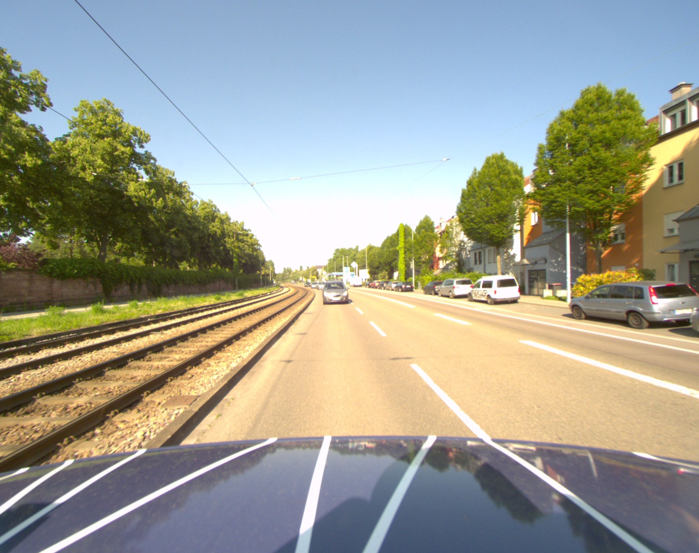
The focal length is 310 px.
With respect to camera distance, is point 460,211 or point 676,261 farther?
point 460,211

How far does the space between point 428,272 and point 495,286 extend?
89.2 ft

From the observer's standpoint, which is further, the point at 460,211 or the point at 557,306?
the point at 460,211

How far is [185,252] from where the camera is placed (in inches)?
1389

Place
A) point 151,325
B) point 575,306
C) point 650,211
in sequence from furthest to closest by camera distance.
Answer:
point 650,211 → point 575,306 → point 151,325

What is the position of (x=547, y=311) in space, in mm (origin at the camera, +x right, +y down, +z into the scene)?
(10242, 1853, 16914)

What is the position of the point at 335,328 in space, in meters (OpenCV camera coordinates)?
(-0.52, 1.81, 10.74)

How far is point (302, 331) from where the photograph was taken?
10342 mm

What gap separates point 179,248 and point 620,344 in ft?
127

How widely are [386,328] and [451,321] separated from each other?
2.91 m

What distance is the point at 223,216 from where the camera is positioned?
165ft

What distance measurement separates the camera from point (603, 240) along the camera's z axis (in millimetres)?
18847

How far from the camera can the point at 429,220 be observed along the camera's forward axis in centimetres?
4771

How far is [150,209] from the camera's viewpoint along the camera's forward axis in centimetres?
2779

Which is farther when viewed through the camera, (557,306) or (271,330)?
(557,306)

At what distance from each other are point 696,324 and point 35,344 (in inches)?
709

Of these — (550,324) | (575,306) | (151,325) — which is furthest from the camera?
(575,306)

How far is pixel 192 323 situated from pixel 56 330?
4.19 meters

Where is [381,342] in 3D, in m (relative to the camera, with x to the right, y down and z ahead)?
(0.83, 1.78, 8.42)

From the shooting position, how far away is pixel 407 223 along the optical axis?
59.0 meters

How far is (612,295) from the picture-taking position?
38.9 feet

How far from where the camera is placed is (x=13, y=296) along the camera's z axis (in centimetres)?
1382

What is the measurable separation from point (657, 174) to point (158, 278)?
35832mm
